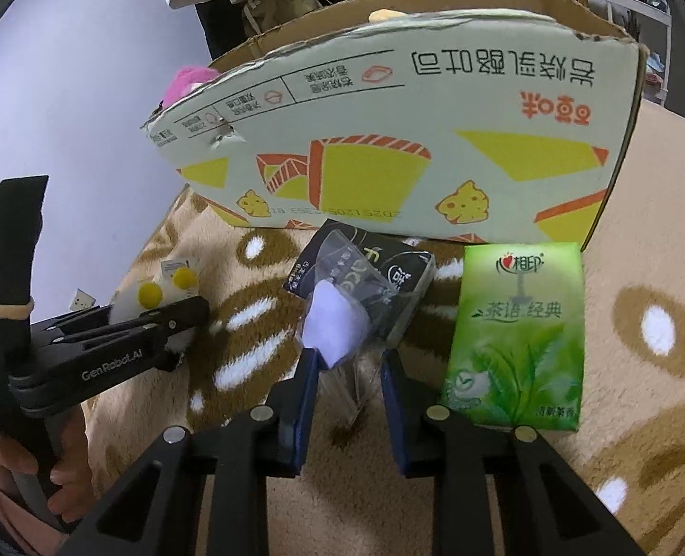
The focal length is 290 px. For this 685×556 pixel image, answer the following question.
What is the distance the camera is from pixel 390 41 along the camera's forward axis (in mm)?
63

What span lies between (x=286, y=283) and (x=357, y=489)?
10.7 cm

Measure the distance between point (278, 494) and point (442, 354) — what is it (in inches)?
4.31

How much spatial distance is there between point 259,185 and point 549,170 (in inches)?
5.66

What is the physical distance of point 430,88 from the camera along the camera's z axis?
7.4cm

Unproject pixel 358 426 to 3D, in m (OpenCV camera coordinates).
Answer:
(0.007, 0.069, 0.123)

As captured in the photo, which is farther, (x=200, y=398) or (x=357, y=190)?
(x=200, y=398)

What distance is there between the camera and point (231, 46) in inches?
26.03

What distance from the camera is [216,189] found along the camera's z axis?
17.2cm

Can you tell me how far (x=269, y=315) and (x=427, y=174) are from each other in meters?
0.118

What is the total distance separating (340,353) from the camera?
4.27 inches

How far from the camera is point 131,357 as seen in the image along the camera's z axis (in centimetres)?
10.3

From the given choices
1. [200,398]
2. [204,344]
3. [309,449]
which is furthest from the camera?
[204,344]

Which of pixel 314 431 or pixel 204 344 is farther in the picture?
pixel 204 344

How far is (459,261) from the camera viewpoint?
0.465 feet

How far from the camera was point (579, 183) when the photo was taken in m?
0.078

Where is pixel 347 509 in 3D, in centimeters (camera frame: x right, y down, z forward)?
(0.2, 10.6, 10.3)

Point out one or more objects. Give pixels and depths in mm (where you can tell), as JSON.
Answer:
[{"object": "cardboard box", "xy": [397, 157], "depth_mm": 107}, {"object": "green tissue pack", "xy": [516, 333], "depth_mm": 87}, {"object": "dark tissue pack", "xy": [388, 271], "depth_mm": 127}, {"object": "yellow plush", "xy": [383, 14]}]
